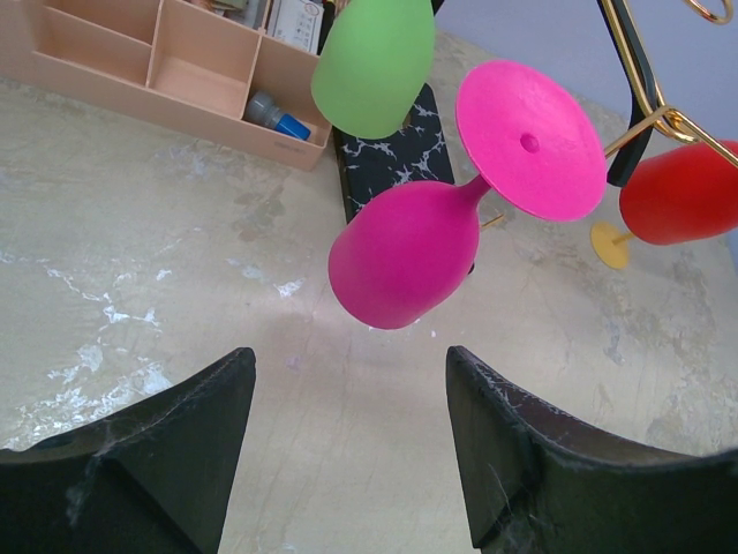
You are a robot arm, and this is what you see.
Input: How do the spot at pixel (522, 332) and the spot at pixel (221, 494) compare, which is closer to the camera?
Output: the spot at pixel (221, 494)
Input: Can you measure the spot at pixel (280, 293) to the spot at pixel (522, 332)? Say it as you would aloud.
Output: twenty-eight centimetres
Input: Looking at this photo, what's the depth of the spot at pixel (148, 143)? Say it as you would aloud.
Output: forty-one centimetres
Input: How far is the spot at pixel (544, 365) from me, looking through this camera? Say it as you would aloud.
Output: fifty-two centimetres
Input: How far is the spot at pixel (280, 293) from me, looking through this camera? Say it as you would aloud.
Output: forty-one centimetres
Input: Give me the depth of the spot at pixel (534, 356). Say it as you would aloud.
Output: fifty-two centimetres
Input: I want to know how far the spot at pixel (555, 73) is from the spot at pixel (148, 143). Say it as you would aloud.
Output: sixty-four centimetres
